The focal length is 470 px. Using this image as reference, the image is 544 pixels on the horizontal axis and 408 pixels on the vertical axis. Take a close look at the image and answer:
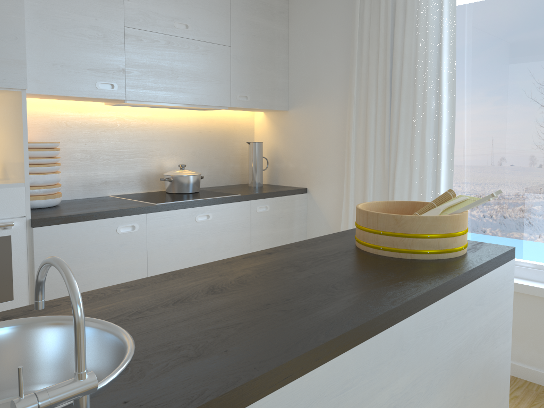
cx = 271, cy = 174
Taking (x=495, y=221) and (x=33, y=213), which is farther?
(x=495, y=221)

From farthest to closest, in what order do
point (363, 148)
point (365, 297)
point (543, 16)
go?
point (363, 148)
point (543, 16)
point (365, 297)

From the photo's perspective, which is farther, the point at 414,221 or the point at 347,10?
the point at 347,10

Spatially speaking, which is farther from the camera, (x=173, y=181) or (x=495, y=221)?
(x=173, y=181)

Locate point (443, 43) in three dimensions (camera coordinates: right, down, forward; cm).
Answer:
(101, -77, 276)

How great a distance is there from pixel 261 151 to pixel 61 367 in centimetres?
285

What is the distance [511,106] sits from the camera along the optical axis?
8.76 ft

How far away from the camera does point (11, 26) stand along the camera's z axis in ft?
6.86

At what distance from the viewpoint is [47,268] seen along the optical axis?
2.16 feet

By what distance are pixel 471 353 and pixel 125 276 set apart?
1.81m

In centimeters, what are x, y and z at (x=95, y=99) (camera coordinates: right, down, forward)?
(-100, -43, 266)

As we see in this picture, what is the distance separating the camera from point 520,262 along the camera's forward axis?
2.67 m

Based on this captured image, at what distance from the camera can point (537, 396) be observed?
2432 mm

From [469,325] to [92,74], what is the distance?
220 centimetres

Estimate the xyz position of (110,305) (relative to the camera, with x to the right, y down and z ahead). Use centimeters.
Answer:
(-36, 30, 106)

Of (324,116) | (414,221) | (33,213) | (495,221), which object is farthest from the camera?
(324,116)

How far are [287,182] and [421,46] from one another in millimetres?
1471

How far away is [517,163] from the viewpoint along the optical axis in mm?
2665

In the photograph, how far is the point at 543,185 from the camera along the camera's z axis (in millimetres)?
2577

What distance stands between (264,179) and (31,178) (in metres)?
1.90

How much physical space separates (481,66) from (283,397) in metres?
2.54

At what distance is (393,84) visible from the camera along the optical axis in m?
2.96

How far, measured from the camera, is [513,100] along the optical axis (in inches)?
105
